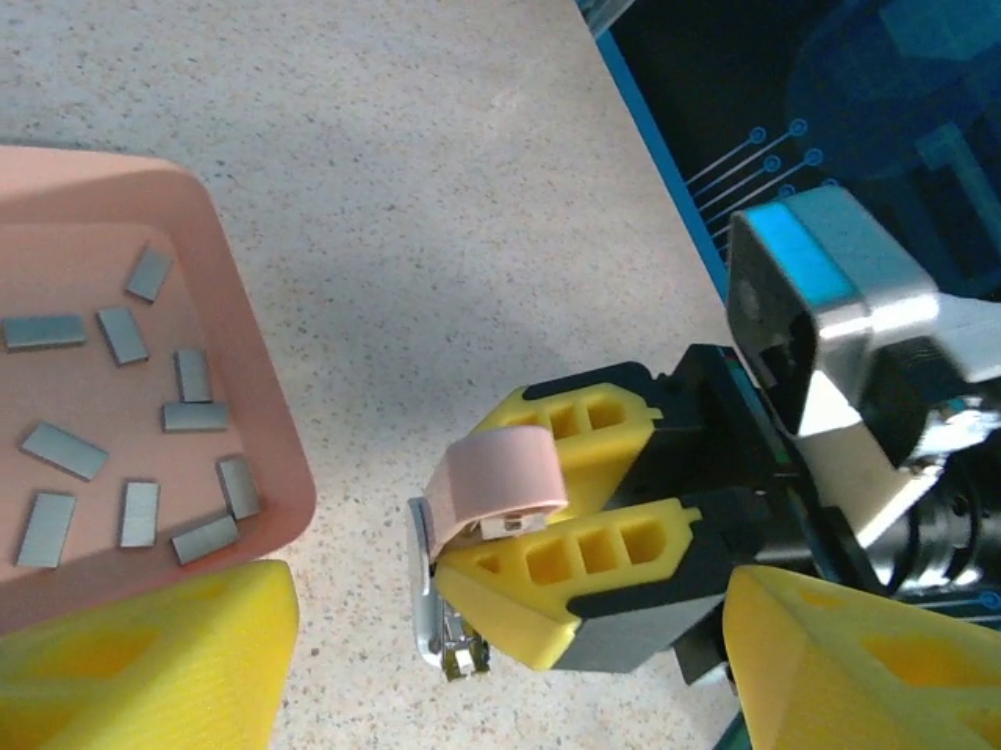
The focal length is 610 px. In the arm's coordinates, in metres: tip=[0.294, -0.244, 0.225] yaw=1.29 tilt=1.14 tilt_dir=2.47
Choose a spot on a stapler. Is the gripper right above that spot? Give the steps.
Stapler: pixel (498, 477)
Spot straight below the gripper: (165, 668)
Offset right in the picture ≈ 0.014 m
Offset up in the picture ≈ 0.029 m
Picture right, in the arm's axes = (cos(yaw), sin(yaw)) = (cos(1.29), sin(1.29)) = (0.277, 0.961)
Picture up, in the arm's axes = (-sin(yaw), cos(yaw)) = (-0.961, 0.277)
Move = offset right × picture right + offset up × picture up = 0.014 × (0.277, 0.961) + 0.029 × (-0.961, 0.277) = (-0.024, 0.021) m
New position = tip + move = (0.294, -0.244) + (-0.024, 0.021) = (0.270, -0.223) m
Length of the move = √((-0.024)² + 0.021²) = 0.032 m
Lined up (within 0.02 m)? 0.032 ≥ 0.02, so no
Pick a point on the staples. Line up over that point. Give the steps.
Staples: pixel (66, 450)
Spot straight below the gripper: (165, 668)
Offset right in the picture ≈ -0.058 m
Offset up in the picture ≈ 0.074 m
Picture right, in the arm's axes = (cos(yaw), sin(yaw)) = (cos(1.29), sin(1.29)) = (0.277, 0.961)
Picture up, in the arm's axes = (-sin(yaw), cos(yaw)) = (-0.961, 0.277)
Move = offset right × picture right + offset up × picture up = -0.058 × (0.277, 0.961) + 0.074 × (-0.961, 0.277) = (-0.087, -0.035) m
New position = tip + move = (0.294, -0.244) + (-0.087, -0.035) = (0.207, -0.279) m
Length of the move = √((-0.087)² + (-0.035)²) = 0.094 m
Lined up to begin with (within 0.02 m)? 0.094 ≥ 0.02, so no
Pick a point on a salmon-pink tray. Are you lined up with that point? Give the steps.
Salmon-pink tray: pixel (258, 422)
Spot straight below the gripper: (165, 668)
Offset right in the picture ≈ 0.008 m
Offset up in the picture ≈ 0.100 m
Picture right, in the arm's axes = (cos(yaw), sin(yaw)) = (cos(1.29), sin(1.29)) = (0.277, 0.961)
Picture up, in the arm's axes = (-sin(yaw), cos(yaw)) = (-0.961, 0.277)
Move = offset right × picture right + offset up × picture up = 0.008 × (0.277, 0.961) + 0.100 × (-0.961, 0.277) = (-0.094, 0.035) m
New position = tip + move = (0.294, -0.244) + (-0.094, 0.035) = (0.200, -0.209) m
Length of the move = √((-0.094)² + 0.035²) = 0.100 m
Lined up (within 0.02 m)? 0.100 ≥ 0.02, so no
